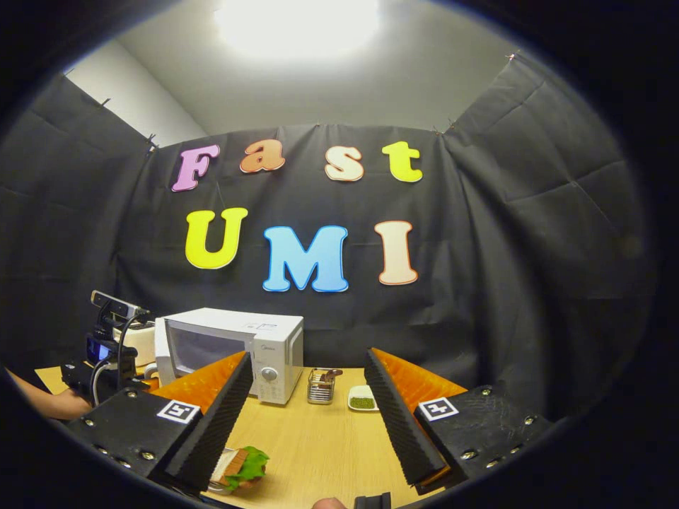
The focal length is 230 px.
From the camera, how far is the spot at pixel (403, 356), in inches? 32.2 in.
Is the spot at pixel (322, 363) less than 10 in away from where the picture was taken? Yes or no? No.
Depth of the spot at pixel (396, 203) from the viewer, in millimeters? 979 mm.
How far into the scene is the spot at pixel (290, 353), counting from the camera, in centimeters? 54.0 cm.
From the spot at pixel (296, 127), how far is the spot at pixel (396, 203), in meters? 0.727 m.
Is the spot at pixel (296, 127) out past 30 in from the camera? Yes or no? Yes.
